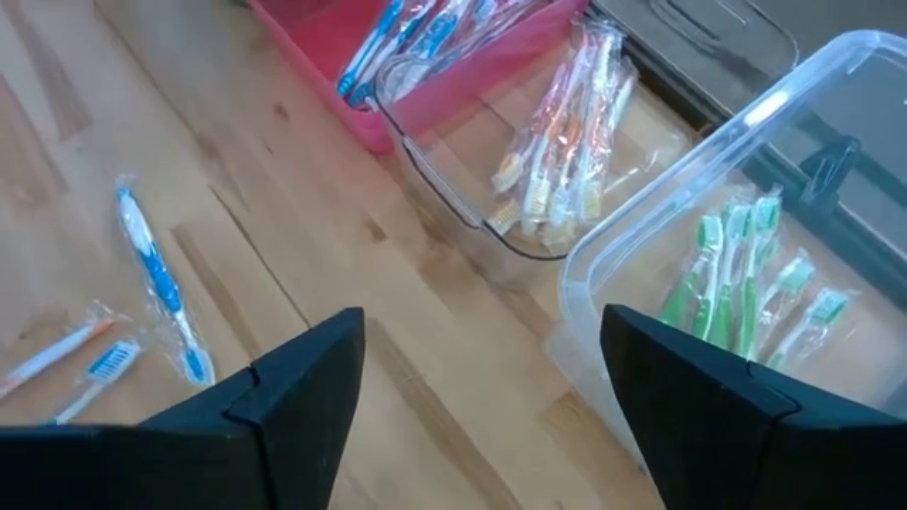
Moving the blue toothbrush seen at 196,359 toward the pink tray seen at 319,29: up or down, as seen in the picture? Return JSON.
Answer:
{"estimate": "up"}
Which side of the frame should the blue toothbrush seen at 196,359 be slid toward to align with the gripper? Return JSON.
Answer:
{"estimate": "right"}
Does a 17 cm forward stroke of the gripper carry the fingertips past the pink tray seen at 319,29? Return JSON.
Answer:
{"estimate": false}
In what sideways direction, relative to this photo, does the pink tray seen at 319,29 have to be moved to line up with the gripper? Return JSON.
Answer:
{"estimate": "right"}
